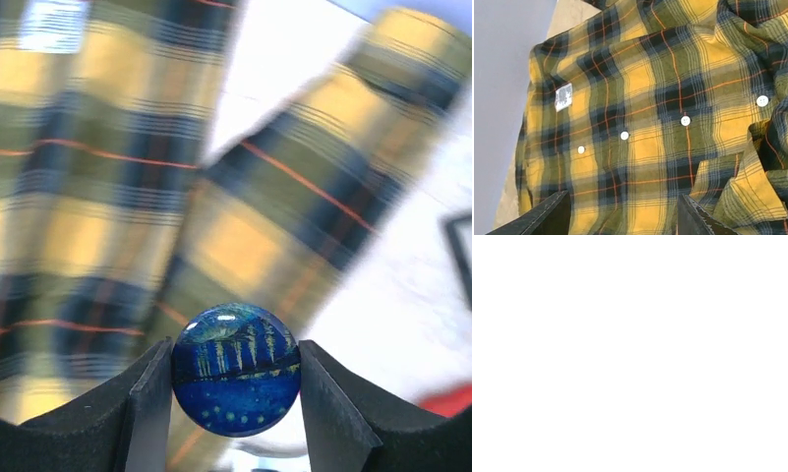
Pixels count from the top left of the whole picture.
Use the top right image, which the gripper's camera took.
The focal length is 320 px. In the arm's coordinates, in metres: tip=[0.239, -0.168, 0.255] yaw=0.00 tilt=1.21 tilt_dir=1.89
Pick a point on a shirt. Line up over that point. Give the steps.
Shirt: at (705, 109)
Where the gripper would land: (758, 213)
Offset right in the picture ≈ -0.074 m
Offset up in the picture ≈ 0.135 m
Picture right, in the arm's axes = (cos(yaw), sin(yaw)) = (cos(0.00), sin(0.00)) = (1.000, 0.000)
Picture up, in the arm's axes = (-sin(yaw), cos(yaw)) = (0.000, 1.000)
Move = offset right × picture right + offset up × picture up = -0.074 × (1.000, 0.000) + 0.135 × (0.000, 1.000) = (-0.074, 0.135) m
New position = tip + move = (0.239, -0.168) + (-0.074, 0.135) = (0.165, -0.033) m
Distance to move = √((-0.074)² + 0.135²) = 0.154 m
Lined up before the move (within 0.02 m)? 0.154 ≥ 0.02, so no
